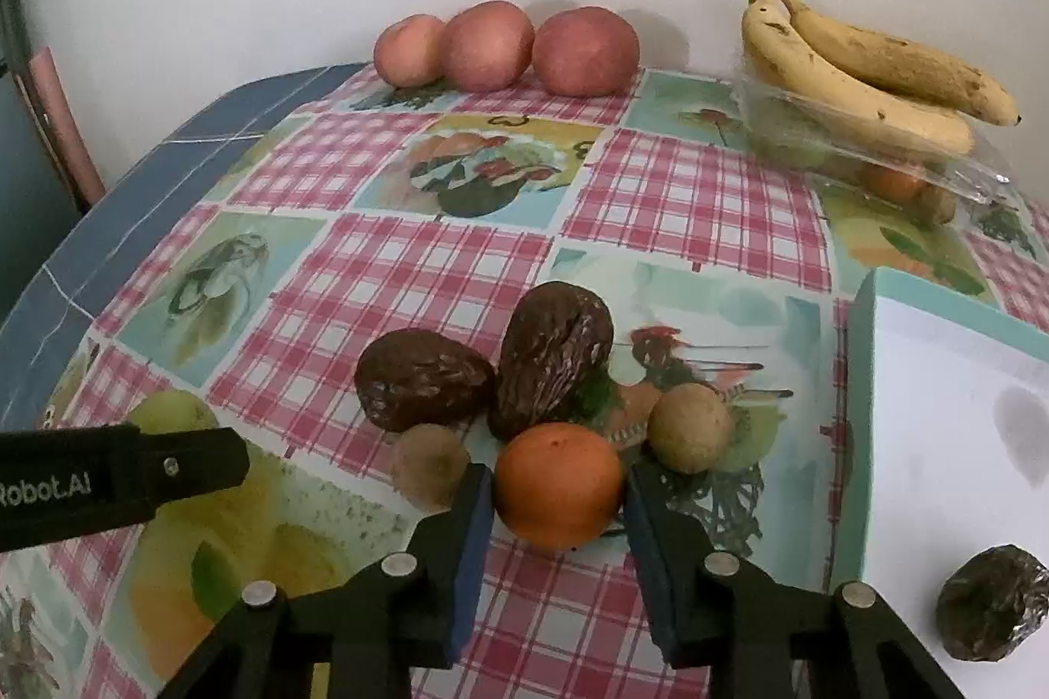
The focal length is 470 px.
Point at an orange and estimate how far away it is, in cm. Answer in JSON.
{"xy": [557, 488], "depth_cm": 10.6}
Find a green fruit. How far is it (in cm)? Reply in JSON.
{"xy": [173, 410], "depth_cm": 11.0}
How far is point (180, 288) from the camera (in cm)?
20.7
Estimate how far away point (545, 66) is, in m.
0.281
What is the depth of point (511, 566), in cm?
12.5
